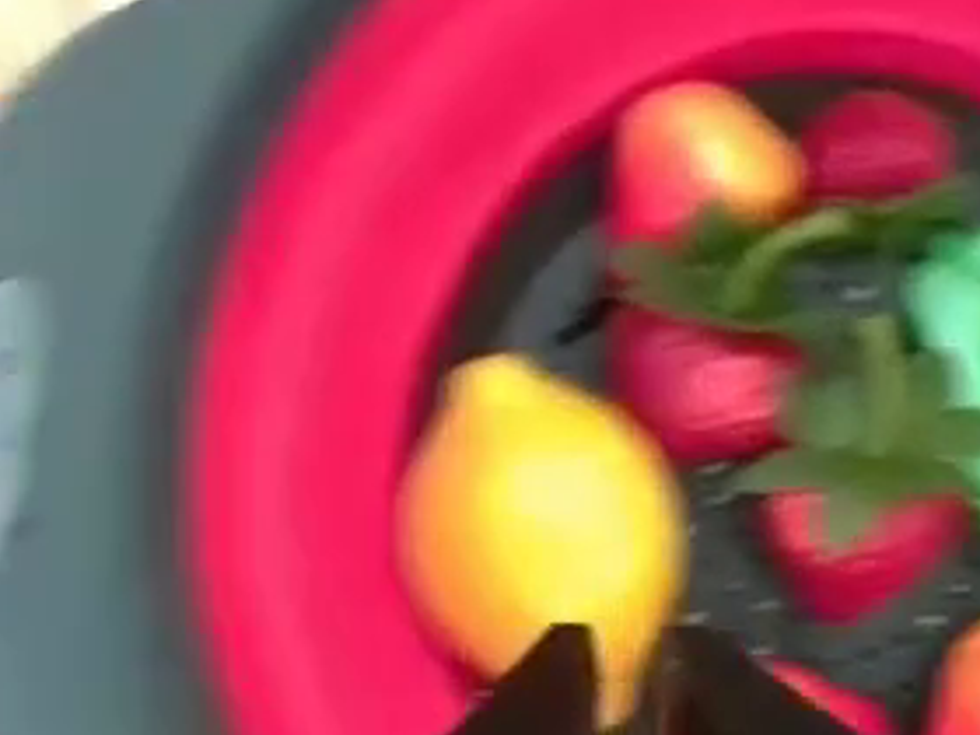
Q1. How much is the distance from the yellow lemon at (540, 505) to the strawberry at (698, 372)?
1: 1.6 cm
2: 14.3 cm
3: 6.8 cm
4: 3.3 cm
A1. 4: 3.3 cm

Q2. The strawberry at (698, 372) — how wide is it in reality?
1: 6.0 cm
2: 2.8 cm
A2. 2: 2.8 cm

